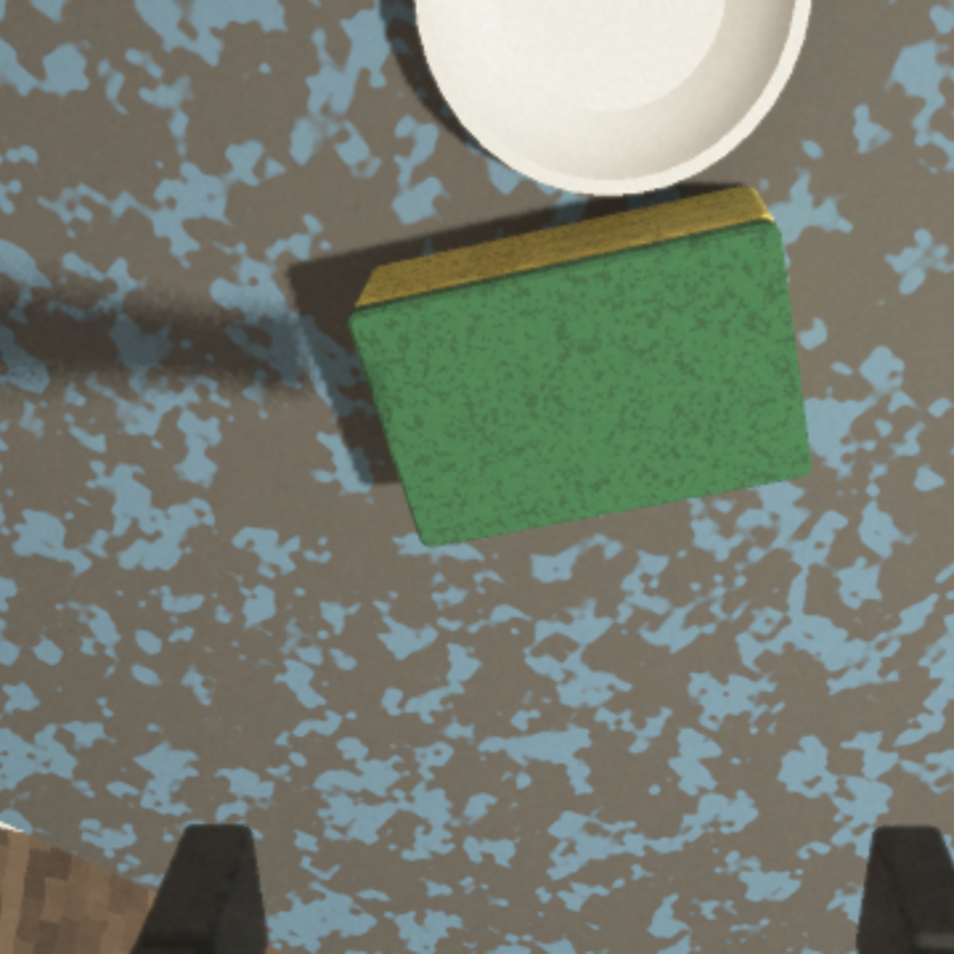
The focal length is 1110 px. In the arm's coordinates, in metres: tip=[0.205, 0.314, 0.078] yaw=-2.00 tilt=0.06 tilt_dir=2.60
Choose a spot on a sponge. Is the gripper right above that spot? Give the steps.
Sponge: pixel (586, 367)
Going straight down, the gripper lands at: (565, 397)
Error right in the picture ~ 0.005 m
Error up in the picture ~ 0.007 m
Picture right, in the arm's axes = (cos(yaw), sin(yaw)) = (cos(-2.00), sin(-2.00)) = (-0.416, -0.909)
Picture up, in the arm's axes = (-sin(yaw), cos(yaw)) = (0.909, -0.416)
Move = error right * picture right + error up * picture up = 0.005 * (-0.416, -0.909) + 0.007 * (0.909, -0.416) = (0.004, -0.007) m
Goal = tip + move = (0.205, 0.314) + (0.004, -0.007) = (0.209, 0.307) m
Length of the move = sqrt(0.004**2 + (-0.007)**2) = 0.008 m
Lined up (within 0.02 m)? 0.008 < 0.02, so yes
